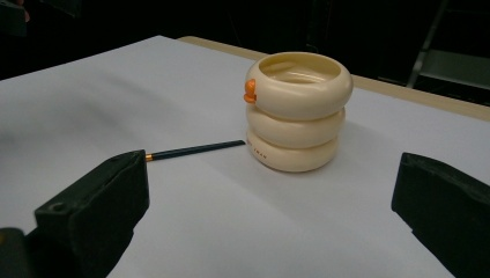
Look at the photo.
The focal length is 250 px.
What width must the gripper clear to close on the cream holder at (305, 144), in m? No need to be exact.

0.09 meters

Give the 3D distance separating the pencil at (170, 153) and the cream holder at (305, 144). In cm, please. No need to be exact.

15 centimeters

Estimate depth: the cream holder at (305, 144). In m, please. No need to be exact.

0.23 meters

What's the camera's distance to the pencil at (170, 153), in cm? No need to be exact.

29 centimeters

